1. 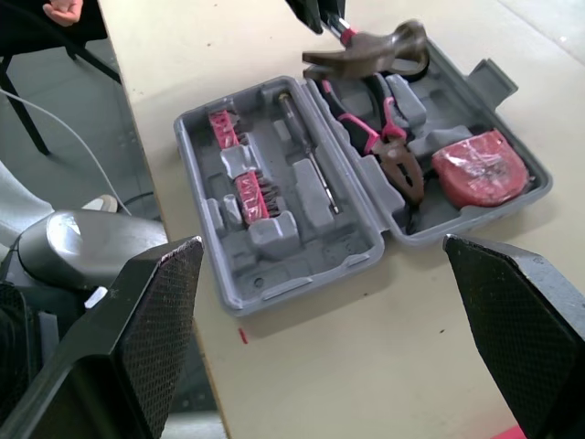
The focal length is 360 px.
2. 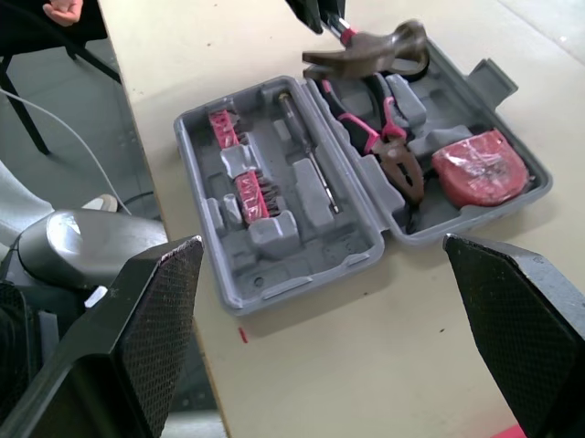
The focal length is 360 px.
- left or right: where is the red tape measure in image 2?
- right
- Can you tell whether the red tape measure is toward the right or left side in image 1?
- right
